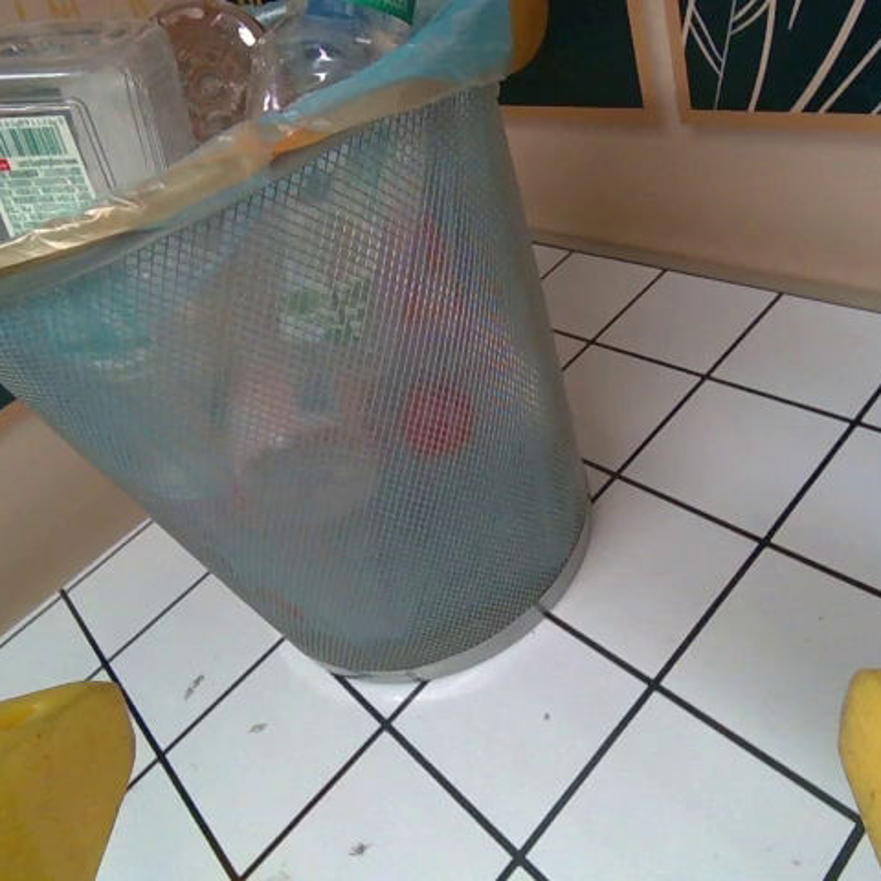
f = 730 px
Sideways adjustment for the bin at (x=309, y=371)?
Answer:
Around 0.06 meters left.
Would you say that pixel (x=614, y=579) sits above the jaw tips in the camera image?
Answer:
Yes.
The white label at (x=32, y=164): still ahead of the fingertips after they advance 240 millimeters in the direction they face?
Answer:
No.
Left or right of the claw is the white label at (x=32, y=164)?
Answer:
Left.
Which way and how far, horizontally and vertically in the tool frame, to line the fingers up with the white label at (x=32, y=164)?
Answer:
The gripper should go 0.12 meters left and 0.05 meters up.
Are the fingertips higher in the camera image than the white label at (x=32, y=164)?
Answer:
No.
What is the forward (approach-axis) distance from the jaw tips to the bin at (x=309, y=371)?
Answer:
Estimated 0.16 meters.
